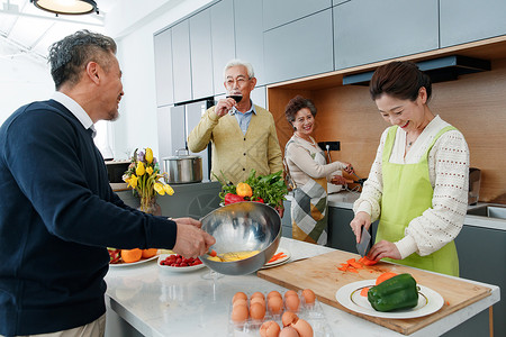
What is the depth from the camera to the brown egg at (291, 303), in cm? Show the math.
Opposite edges: (292, 295), (292, 312)
Actual size across the view ≈ 3.9 cm
Size in the image = 312 - 295 = 17 px
Focal length ≈ 410 px
Depth = focal length · actual size / size in the image = 410 · 3.9 / 17 = 94.1 cm
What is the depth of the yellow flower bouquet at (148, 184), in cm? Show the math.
Opposite edges: (132, 158), (159, 210)
Actual size across the view ≈ 26.7 cm
Size in the image = √((159 - 132)² + (210 - 158)²) = 59 px
Depth = focal length · actual size / size in the image = 410 · 26.7 / 59 = 185.5 cm
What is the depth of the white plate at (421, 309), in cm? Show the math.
Opposite edges: (335, 294), (443, 305)
Actual size across the view ≈ 26.5 cm
Size in the image = √((443 - 335)² + (305 - 294)²) = 109 px
Depth = focal length · actual size / size in the image = 410 · 26.5 / 109 = 99.7 cm
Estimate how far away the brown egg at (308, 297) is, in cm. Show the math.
Opposite edges: (308, 289), (308, 304)
Actual size across the view ≈ 3.7 cm
Size in the image = 304 - 289 = 15 px
Depth = focal length · actual size / size in the image = 410 · 3.7 / 15 = 101.1 cm
